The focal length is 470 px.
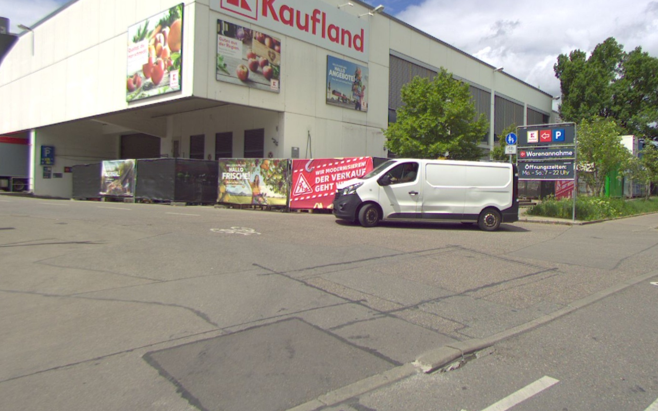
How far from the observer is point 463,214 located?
43.1 feet

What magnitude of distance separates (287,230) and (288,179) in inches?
271

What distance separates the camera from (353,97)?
87.3 ft

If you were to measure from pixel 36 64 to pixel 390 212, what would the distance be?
101 ft

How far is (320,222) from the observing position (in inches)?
524

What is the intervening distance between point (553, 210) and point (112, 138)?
32.3 m

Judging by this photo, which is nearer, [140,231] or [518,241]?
[140,231]

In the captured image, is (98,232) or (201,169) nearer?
(98,232)

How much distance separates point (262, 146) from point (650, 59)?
4419 centimetres

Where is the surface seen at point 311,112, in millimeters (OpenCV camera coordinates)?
(-865, -4638, 24358)

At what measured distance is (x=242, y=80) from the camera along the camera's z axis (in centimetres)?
2103

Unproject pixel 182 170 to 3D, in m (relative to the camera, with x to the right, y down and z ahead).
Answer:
(-6.29, -1.47, 20.58)

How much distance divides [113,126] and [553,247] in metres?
33.0

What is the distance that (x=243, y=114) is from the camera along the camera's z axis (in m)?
25.2

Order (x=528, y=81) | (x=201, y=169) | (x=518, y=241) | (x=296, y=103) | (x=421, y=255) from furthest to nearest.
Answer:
(x=528, y=81) → (x=296, y=103) → (x=201, y=169) → (x=518, y=241) → (x=421, y=255)

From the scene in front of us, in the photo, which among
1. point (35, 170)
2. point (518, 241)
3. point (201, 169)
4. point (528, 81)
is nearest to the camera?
point (518, 241)

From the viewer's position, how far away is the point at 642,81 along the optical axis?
4932 cm

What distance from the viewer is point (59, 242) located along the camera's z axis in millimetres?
8652

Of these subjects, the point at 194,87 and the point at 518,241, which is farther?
the point at 194,87

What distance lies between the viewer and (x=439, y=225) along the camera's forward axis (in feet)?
45.4

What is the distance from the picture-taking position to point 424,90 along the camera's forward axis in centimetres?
2278

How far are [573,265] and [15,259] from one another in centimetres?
904

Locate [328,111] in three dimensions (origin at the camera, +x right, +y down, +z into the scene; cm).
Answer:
(-1, -486, 2522)
